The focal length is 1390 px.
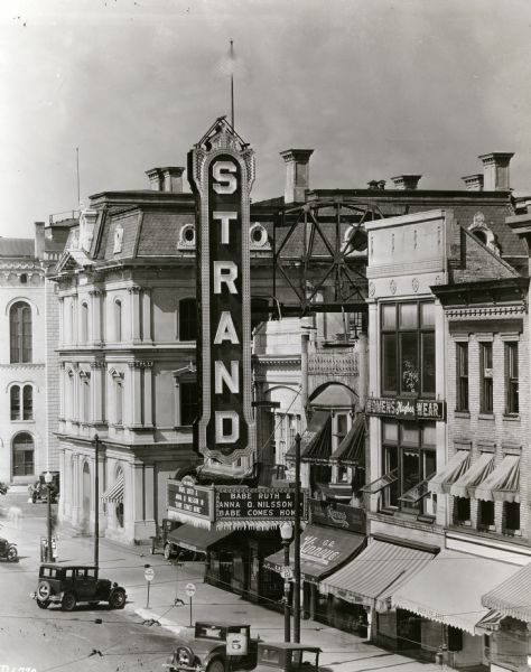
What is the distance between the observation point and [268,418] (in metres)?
49.6

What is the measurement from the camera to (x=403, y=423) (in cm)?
4069

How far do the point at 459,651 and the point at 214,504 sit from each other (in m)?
9.80

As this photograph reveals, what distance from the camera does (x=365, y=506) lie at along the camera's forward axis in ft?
139

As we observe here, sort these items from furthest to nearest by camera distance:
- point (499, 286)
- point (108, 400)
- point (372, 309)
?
point (108, 400), point (372, 309), point (499, 286)

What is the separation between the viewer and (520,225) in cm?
3609

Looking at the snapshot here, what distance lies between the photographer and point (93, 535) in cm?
6712

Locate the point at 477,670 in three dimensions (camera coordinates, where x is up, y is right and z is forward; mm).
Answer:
(-8714, 5532, 36219)

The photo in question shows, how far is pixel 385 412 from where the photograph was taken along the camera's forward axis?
41.2 metres

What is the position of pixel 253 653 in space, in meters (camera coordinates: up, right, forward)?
(-7.85, -0.29, 34.34)

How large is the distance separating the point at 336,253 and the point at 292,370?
563 cm

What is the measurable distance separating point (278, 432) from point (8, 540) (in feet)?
68.7

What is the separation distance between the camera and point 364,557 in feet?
134

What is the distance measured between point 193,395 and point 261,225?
8.53 metres

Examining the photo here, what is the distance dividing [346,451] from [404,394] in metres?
3.53

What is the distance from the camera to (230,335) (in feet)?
142

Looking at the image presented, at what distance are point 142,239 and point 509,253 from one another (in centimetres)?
1654

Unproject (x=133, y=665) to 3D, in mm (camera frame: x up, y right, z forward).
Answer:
(-8671, -3460, 36531)

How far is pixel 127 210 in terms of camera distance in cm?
6425

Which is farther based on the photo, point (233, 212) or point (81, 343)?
point (81, 343)

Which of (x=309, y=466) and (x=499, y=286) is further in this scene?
(x=309, y=466)

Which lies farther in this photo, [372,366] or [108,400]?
[108,400]

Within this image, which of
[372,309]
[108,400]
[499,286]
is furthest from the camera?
[108,400]
